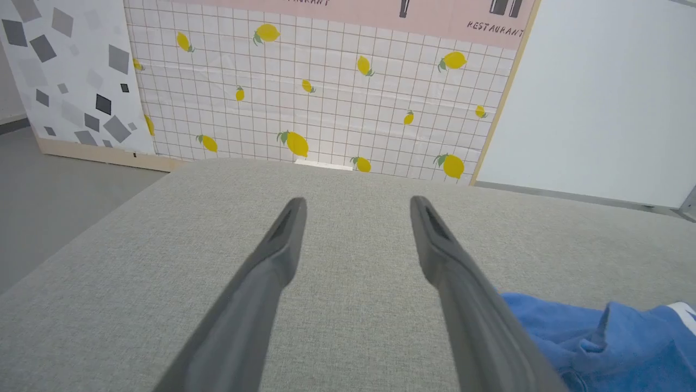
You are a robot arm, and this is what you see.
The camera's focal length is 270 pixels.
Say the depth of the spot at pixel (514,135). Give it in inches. 41.7 in
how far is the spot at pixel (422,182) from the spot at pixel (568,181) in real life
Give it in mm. 1081 mm
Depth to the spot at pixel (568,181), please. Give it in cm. 114.8 cm
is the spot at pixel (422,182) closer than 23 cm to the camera no
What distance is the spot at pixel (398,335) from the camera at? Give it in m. 0.214 m
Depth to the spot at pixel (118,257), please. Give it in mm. 260 mm
